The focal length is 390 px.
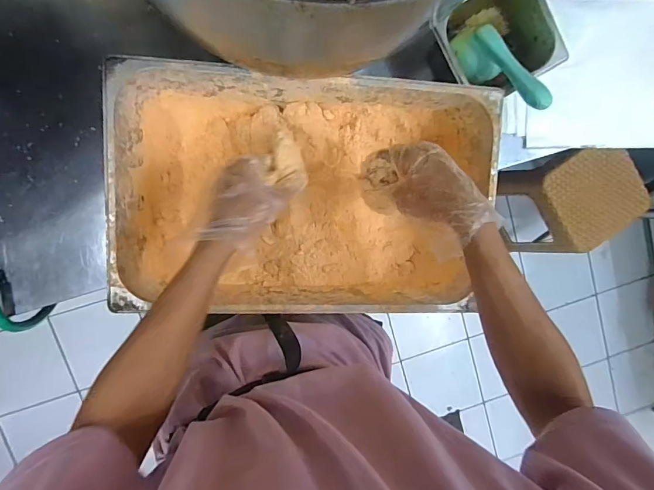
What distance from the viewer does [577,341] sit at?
1.95 m

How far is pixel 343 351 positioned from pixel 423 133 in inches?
14.95

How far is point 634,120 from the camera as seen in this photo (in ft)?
2.56

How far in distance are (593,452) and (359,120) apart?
0.50 m

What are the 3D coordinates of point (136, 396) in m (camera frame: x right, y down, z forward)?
(-0.183, 0.146, 0.379)

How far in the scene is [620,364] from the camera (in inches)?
72.22

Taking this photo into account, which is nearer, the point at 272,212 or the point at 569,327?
the point at 272,212

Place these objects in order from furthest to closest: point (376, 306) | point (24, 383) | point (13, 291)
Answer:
point (24, 383)
point (13, 291)
point (376, 306)

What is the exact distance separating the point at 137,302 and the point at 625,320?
2.08 meters

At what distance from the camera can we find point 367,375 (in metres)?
0.41

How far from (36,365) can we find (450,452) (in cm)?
175.8

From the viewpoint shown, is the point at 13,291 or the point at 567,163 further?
the point at 567,163

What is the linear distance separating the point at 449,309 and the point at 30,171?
67.9 centimetres

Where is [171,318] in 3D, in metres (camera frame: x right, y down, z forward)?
(-0.160, 0.076, 0.409)

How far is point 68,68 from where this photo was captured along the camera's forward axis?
0.61 metres

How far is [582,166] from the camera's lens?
117.3cm

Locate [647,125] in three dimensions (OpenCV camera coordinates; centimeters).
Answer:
(62.3, -23.2, 76.6)

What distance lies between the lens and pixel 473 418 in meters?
1.71

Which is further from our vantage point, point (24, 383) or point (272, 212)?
point (24, 383)

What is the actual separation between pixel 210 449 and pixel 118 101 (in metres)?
0.42

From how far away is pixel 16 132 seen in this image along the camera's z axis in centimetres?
60.5

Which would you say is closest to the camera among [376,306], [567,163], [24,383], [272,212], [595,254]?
[272,212]

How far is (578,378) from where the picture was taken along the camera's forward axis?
0.41 metres
